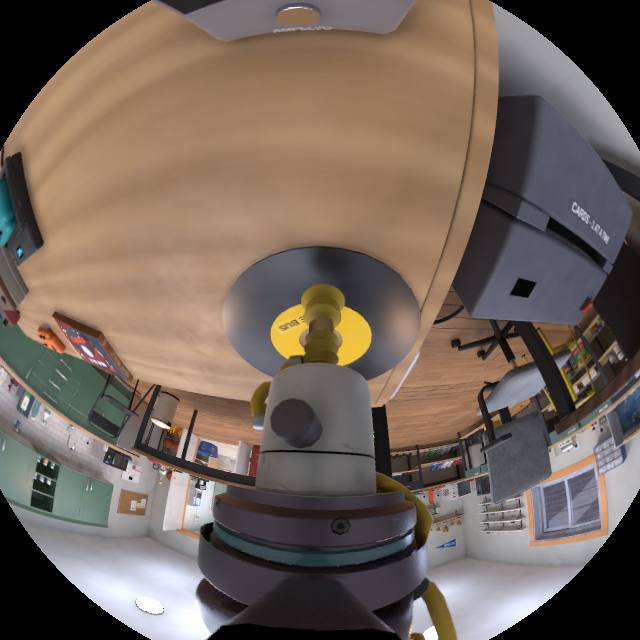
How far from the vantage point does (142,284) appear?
0.491ft

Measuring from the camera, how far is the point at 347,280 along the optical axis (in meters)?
0.14

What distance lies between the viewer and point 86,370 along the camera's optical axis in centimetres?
139.8

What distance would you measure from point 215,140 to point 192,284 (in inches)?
4.26

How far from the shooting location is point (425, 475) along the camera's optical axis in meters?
3.06

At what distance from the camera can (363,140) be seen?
83 mm

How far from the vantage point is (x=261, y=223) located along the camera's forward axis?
0.12m

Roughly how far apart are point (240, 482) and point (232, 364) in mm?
1433

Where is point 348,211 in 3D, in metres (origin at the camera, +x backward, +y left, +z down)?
(-0.112, -0.016, -0.061)

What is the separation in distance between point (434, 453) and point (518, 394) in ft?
11.26

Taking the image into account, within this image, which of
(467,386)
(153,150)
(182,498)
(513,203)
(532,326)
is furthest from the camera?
(182,498)

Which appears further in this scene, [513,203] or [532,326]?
[532,326]

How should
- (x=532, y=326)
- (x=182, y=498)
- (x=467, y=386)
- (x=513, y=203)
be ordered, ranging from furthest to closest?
(x=182, y=498) → (x=467, y=386) → (x=532, y=326) → (x=513, y=203)

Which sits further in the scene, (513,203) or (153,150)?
(513,203)

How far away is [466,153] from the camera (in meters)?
0.08

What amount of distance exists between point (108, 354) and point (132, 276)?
20.5cm

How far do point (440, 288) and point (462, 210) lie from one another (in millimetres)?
62

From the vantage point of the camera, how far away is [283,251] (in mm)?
131

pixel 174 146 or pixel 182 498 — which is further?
pixel 182 498

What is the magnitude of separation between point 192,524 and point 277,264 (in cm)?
711.4

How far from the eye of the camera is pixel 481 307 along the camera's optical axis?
0.19 metres

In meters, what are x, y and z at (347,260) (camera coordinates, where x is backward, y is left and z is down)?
(-0.133, -0.017, -0.037)

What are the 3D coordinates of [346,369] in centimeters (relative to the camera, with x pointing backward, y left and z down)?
(-7.2, -0.9, 1.7)
